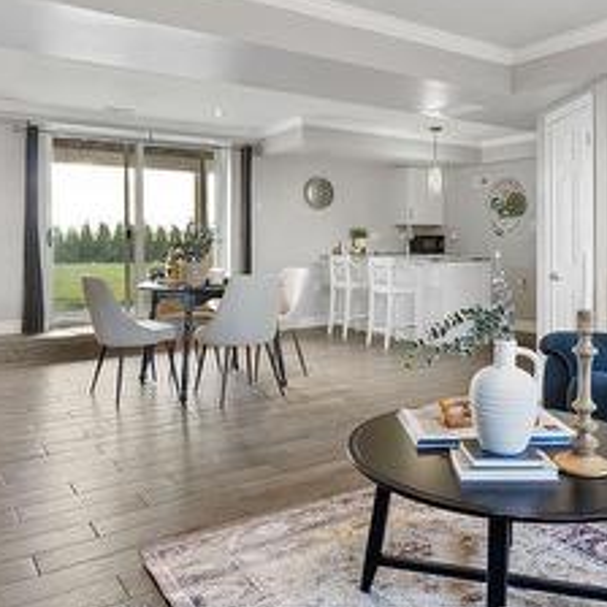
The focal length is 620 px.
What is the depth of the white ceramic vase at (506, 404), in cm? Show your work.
Edge pixels: (508, 338), (502, 456)
Physical size ≈ 32.2 cm
Size in the image = √((508 − 502)² + (456 − 338)²) = 118 px
Depth = focal length × physical size / size in the image = 620 × 32.2 / 118 = 169.2 cm
